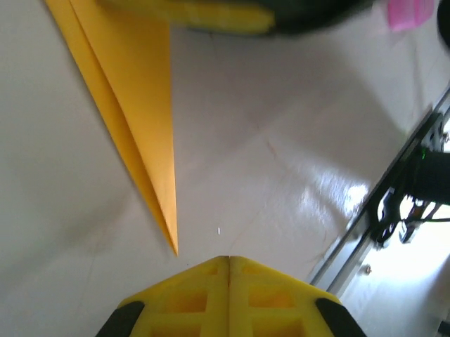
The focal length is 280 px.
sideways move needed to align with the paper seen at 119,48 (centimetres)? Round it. left by 4 centimetres
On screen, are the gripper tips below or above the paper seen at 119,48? below
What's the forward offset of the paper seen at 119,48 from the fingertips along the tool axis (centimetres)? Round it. 5 centimetres
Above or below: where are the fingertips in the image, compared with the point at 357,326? above
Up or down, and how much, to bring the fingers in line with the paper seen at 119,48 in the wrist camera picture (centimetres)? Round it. up by 7 centimetres
